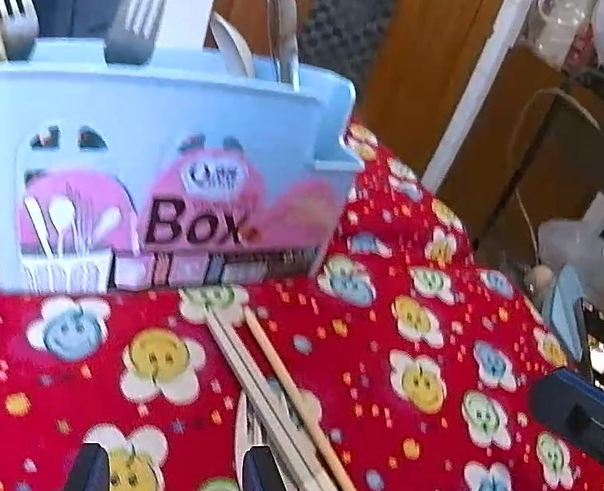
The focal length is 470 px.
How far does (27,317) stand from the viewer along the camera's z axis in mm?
180

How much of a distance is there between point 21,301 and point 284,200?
0.136 m

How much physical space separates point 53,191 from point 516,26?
152.7cm

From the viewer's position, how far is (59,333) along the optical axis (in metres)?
0.180

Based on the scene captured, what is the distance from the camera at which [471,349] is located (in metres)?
0.282

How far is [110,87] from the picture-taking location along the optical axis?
0.162m

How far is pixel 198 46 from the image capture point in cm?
148.4

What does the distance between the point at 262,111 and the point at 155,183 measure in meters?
0.055

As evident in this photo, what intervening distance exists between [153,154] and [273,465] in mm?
135

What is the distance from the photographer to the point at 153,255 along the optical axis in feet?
0.704

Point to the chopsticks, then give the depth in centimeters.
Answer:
(308, 416), 19.0 centimeters

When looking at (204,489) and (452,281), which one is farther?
(452,281)

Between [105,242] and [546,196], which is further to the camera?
[546,196]

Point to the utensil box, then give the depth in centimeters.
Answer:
(161, 173), 19.2 centimeters

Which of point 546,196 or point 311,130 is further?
point 546,196

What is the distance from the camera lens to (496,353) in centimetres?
29.2

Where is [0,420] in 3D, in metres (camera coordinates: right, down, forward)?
(-0.110, 0.063, 0.139)

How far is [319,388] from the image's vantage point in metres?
0.210

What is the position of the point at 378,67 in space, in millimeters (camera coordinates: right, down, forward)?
(280, -595, 1490)
